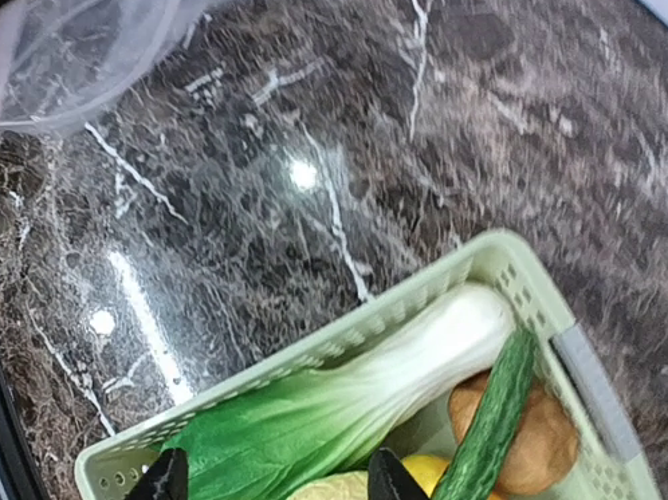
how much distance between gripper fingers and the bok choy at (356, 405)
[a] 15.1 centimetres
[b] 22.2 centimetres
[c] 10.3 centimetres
a

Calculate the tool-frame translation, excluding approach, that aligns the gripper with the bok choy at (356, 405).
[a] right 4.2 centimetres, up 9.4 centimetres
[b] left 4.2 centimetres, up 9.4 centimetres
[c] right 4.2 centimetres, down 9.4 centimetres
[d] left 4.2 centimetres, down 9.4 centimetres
c

